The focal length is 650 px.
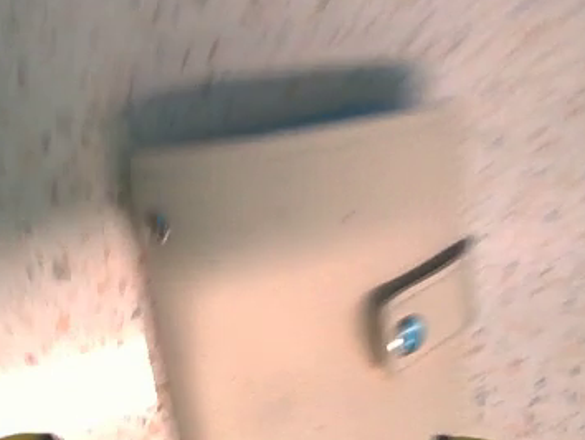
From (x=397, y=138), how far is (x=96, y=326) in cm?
8.0

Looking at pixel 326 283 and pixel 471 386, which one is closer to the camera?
pixel 326 283

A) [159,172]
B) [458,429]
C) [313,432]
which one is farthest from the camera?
[458,429]

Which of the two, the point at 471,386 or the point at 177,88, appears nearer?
the point at 177,88

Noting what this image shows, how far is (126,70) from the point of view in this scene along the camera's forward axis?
12.9cm

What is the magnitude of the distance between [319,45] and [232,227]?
5.1 centimetres

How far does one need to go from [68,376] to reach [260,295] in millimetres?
45

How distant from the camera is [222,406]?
0.140 m

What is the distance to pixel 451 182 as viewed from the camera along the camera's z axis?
6.44 inches

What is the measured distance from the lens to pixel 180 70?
13.5cm

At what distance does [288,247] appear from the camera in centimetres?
13.8

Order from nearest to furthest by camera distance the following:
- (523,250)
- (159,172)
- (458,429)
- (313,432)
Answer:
1. (159,172)
2. (313,432)
3. (458,429)
4. (523,250)

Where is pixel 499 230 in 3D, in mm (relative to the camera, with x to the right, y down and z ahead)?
(62, 3, 199)

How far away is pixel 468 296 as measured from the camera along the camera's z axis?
170mm

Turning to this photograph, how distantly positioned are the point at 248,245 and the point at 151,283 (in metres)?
0.023

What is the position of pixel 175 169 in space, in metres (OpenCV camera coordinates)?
(-0.024, -0.010, 0.129)

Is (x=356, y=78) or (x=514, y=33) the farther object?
(x=514, y=33)

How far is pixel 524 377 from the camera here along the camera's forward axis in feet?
0.720

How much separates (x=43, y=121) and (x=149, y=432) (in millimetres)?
75

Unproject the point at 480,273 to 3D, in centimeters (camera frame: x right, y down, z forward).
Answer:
(5.6, 1.6, 19.8)

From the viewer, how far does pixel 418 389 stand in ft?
0.553

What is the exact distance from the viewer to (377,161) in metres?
0.148

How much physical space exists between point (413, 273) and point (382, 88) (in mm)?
47
